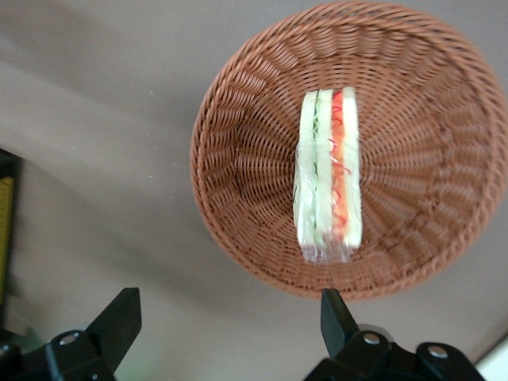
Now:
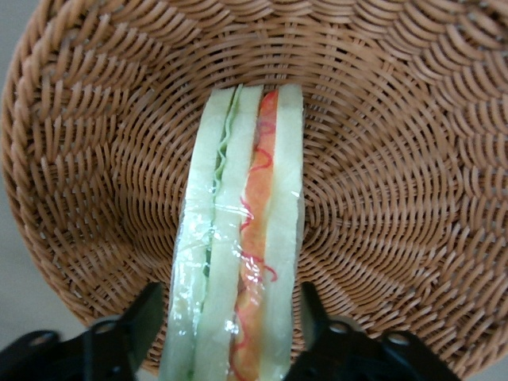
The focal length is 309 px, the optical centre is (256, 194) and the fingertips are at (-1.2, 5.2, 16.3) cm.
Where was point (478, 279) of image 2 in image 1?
[459, 196]
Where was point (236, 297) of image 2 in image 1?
[332, 182]
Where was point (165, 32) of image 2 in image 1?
[281, 64]
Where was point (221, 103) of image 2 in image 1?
[312, 98]
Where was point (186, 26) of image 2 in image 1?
[292, 61]
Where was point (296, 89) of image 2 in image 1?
[351, 89]
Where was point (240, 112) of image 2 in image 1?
[322, 101]
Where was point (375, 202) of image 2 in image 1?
[395, 153]
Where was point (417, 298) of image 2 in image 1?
[424, 217]
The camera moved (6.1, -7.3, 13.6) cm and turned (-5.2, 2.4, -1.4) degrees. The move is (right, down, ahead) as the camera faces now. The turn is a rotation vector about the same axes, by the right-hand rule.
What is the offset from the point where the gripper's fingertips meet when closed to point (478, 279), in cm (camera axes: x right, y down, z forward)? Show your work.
Match in image 1: (459, 196)
Lens distortion: small
Corrected for the turn = (459, 196) rotated by (5.2, -2.4, 1.4) degrees = (442, 173)
Parallax in y = 173 - 279 = -106 px
Pixels from centre = 173 - 194 = -21 px
Depth = (focal length * move down - pixels from centre * move ahead) / parallax = (309 * (-7.3) - (-21) * 13.6) / (-106) = (-2255.7 - (-285.6)) / (-106) = -1970.1 / (-106) = 18.6 cm
Right of the camera = (x - centre x) * depth / focal length = (478 - 256) * 18.6 / 309 = 13.4 cm
Down from the camera = (y - centre y) * depth / focal length = (279 - 194) * 18.6 / 309 = 5.1 cm
From the fingertips = (right, down, depth) - fingertips = (13.4, 5.1, 18.6) - (-1.2, 5.2, 16.3) = (14.6, -0.1, 2.3) cm
Between the fingers? no
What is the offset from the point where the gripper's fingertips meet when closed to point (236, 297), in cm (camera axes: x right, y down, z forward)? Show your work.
Match in image 1: (332, 182)
Lens distortion: small
Corrected for the turn = (332, 182) rotated by (5.2, -2.4, 1.4) degrees = (320, 156)
Parallax in y = 156 - 297 = -141 px
Pixels from centre = 156 - 194 = -38 px
Depth = (focal length * move down - pixels from centre * move ahead) / parallax = (309 * (-7.3) - (-38) * 13.6) / (-141) = (-2255.7 - (-516.8)) / (-141) = -1738.9 / (-141) = 12.3 cm
Right of the camera = (x - centre x) * depth / focal length = (236 - 256) * 12.3 / 309 = -0.8 cm
Down from the camera = (y - centre y) * depth / focal length = (297 - 194) * 12.3 / 309 = 4.1 cm
From the fingertips = (right, down, depth) - fingertips = (-0.8, 4.1, 12.3) - (-1.2, 5.2, 16.3) = (0.4, -1.1, -4.0) cm
Between the fingers? maybe
